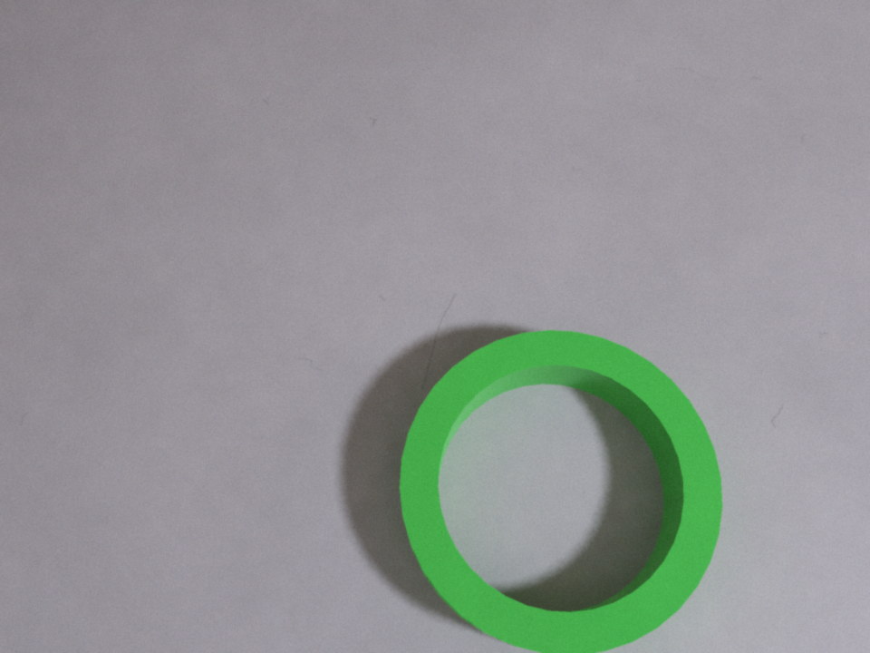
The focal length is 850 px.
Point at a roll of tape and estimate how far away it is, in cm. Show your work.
Location: (662, 435)
Edge pixels: (401, 491), (721, 491)
Apparent span = 721 - 401 = 320 px
Actual span ≈ 9.9 cm
Distance from the camera = focal length · actual span / apparent span = 850 · 9.9 / 320 = 26.3 cm
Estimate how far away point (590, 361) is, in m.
0.276
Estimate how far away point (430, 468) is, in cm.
26.4
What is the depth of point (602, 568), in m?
0.278
